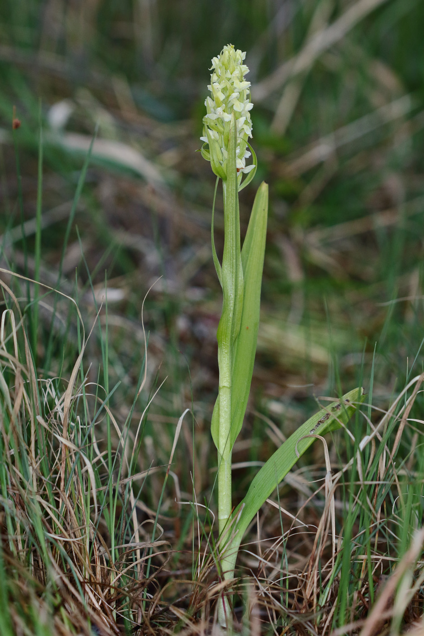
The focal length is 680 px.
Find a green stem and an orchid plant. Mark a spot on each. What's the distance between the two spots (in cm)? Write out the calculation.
Green stem: pixel (228, 346), depth ≈ 35.7 cm
Orchid plant: pixel (245, 311), depth ≈ 36.0 cm
Offset in the image plane ≈ 2.0 cm
Depth offset = 36.0 − 35.7 = 0.3 cm
Total distance = √(offset in the image plane² + depth offset²) = √(2.0² + 0.3²) = 2.0 cm
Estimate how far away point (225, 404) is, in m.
0.356
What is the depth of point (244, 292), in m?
0.361
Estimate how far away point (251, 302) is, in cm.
36.0
